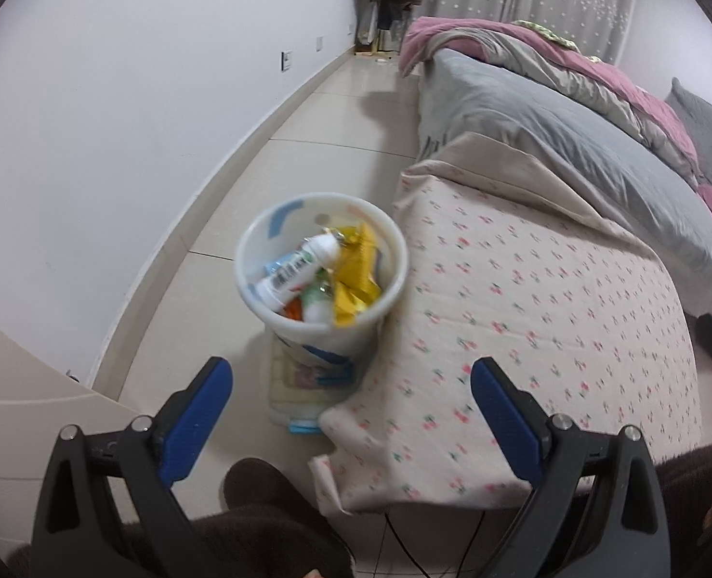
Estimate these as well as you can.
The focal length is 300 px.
Q: how far away is the floral sheet near <532, 323> from the camera in this shot
A: About 269 millimeters from the camera.
Q: Please report the distance between the lens and the white trash bin near <395, 261>.
A: I'd estimate 313 millimeters.
Q: quick check: the flat packet near <356, 275> or the grey duvet near <556, 135> closer to cam?
A: Going with the flat packet.
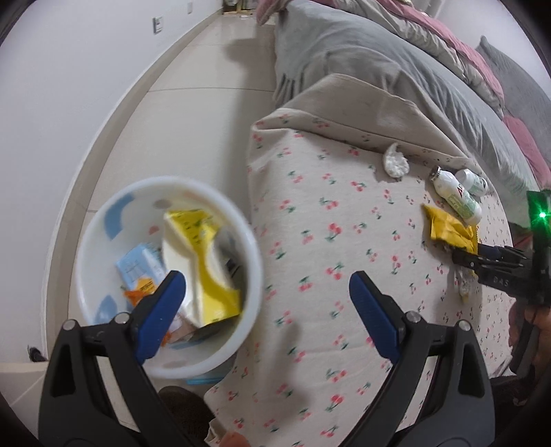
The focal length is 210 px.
Q: how far away is the grey blanket near <362, 55> from the camera in this shot
A: About 155 millimeters from the camera.
Q: Please report the distance between the lens and the white trash bin near <103, 275>.
A: I'd estimate 172 millimeters.
Q: quick check: the tiled floor near <193, 113> or pixel <162, 271> closer to cam?
A: Going with pixel <162, 271>.
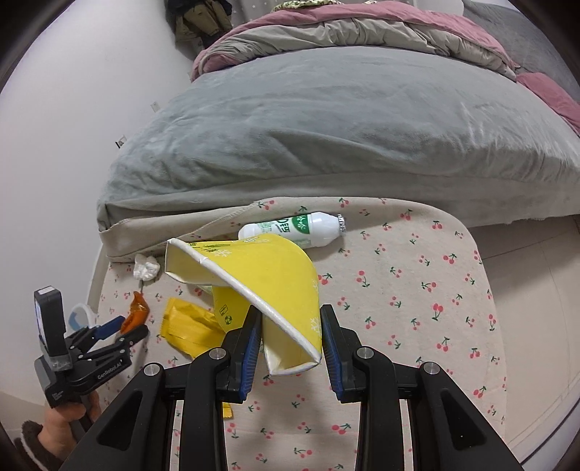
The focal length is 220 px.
Q: how far away is the grey blanket near <326, 126> from the camera in this shot
A: About 212 millimeters from the camera.
Q: Please report the distance between the lens and the crushed yellow paper cup near <268, 279>.
A: I'd estimate 99 millimeters.
Q: quick check: pixel <275, 438> or pixel <314, 313> closer to cam?
A: Going with pixel <314, 313>.
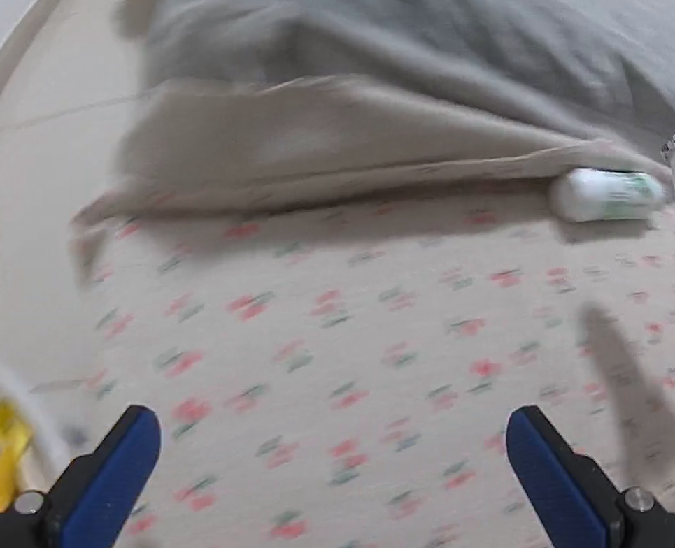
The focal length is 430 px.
Q: how far away is pixel <325, 367> from the camera in this shot
A: About 204 millimeters from the camera.
Q: Please report the distance between the lens and the grey blanket near <420, 8>.
A: I'd estimate 198 millimeters.
Q: quick check: pixel <285, 121> or pixel <386, 544> closer to cam?
A: Going with pixel <386, 544>.
